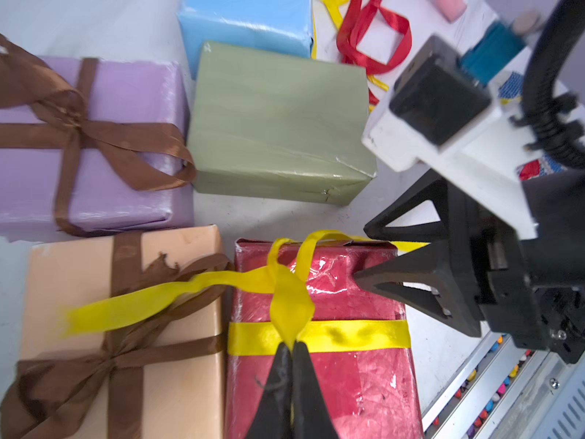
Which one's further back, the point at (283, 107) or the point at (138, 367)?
the point at (283, 107)
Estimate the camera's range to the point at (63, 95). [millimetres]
181 mm
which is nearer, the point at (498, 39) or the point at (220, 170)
the point at (498, 39)
